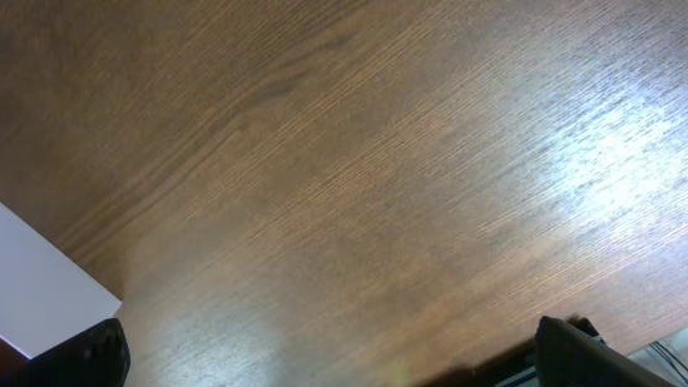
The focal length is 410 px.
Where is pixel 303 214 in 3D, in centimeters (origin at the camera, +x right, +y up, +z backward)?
(-3.3, -1.7, -33.4)

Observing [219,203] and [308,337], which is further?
[308,337]

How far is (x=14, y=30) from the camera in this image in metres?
0.277

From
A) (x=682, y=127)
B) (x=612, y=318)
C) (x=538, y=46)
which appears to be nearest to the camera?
(x=538, y=46)

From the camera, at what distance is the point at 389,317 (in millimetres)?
376

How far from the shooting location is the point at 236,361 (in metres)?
0.401

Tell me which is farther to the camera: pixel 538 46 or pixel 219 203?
pixel 219 203

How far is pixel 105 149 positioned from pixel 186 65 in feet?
0.322

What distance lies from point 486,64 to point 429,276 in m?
0.178

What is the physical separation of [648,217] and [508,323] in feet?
0.469

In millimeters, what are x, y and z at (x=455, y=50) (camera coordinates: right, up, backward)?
(76, 98, -282)

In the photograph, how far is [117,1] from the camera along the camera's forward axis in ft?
0.883

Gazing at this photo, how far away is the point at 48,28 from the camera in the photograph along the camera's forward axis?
27.6 centimetres

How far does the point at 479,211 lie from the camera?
0.331 m

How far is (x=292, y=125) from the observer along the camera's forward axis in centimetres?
30.4

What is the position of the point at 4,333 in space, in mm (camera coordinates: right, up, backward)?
(-241, -100, -273)

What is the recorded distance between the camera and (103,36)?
27.8cm

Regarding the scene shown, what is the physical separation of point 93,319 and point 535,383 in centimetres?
39.7

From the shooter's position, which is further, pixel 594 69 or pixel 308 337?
pixel 308 337

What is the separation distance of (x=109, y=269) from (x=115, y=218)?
5.6 centimetres

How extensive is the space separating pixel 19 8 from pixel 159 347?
0.314 m

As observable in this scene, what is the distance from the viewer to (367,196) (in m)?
0.327

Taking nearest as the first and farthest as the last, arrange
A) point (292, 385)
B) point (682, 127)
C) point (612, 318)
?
point (682, 127)
point (612, 318)
point (292, 385)
